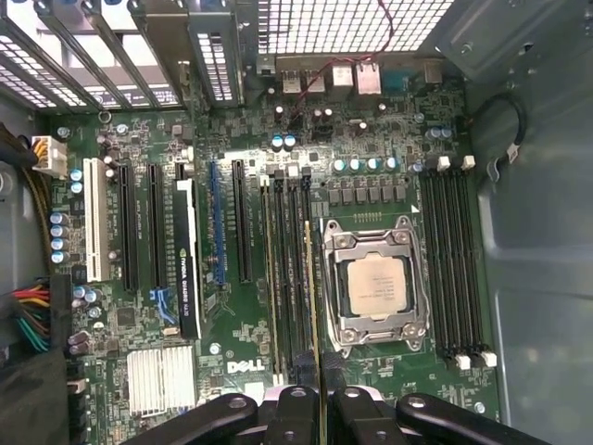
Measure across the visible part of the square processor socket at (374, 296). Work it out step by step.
True size ≈ 8.3 cm
Endpoints: (369, 231), (379, 342)
Size in pixels = √((379 - 369)² + (342 - 231)²) = 111 px
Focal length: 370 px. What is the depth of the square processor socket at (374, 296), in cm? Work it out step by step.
Depth = focal length · true size / size in pixels = 370 · 8.3 / 111 = 27.7 cm
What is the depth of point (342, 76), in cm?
26.2
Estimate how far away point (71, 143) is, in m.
0.268
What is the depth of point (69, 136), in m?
0.268
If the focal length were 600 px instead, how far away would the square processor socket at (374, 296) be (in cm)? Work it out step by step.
Depth = focal length · true size / size in pixels = 600 · 8.3 / 111 = 44.9 cm
